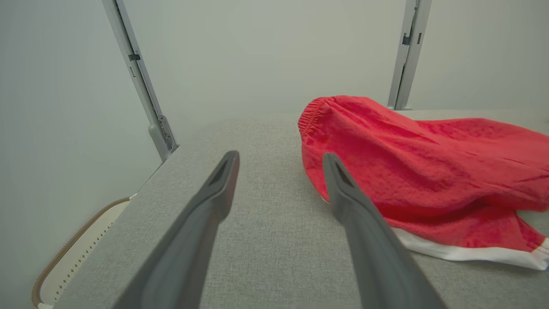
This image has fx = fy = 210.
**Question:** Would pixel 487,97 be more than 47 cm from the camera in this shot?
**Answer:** Yes

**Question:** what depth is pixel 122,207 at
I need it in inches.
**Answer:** 24.0 in, roughly.

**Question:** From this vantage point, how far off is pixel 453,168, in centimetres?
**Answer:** Its depth is about 18.9 cm.

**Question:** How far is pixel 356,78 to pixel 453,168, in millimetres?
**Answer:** The distance is about 674 mm.

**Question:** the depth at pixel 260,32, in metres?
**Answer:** Roughly 0.733 m.

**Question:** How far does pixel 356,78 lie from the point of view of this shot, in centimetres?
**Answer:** The depth is 78.7 cm.

